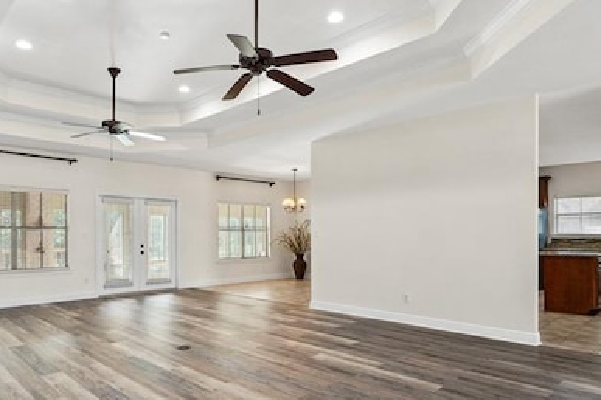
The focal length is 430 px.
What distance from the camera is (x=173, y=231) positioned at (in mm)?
9028

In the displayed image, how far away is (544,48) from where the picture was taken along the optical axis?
3848 mm

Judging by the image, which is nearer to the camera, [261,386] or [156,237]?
[261,386]

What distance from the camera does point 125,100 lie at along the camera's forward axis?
614 cm

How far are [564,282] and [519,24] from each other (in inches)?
187

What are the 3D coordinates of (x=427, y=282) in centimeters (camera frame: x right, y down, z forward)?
(161, 110, 578)

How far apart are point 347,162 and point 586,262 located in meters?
3.76

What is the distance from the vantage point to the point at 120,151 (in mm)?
7498

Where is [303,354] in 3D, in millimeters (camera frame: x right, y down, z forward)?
(8, 1579, 4290)

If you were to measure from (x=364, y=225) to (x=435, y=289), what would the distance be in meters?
1.33

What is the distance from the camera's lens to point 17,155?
264 inches

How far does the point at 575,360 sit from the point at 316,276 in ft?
11.4

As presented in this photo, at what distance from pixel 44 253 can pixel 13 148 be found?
1863 mm

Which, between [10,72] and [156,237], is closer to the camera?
[10,72]

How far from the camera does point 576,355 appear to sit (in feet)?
15.0

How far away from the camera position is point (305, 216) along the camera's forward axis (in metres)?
12.0

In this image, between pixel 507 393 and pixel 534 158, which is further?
pixel 534 158

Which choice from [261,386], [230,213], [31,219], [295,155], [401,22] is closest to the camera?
[261,386]

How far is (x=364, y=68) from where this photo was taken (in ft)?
15.7

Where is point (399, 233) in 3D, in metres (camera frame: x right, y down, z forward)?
(1.31, 0.48, 6.08)

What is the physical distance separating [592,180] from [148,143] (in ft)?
29.7

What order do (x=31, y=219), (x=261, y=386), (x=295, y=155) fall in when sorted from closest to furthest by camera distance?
(x=261, y=386) < (x=31, y=219) < (x=295, y=155)

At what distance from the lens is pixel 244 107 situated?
6040 mm
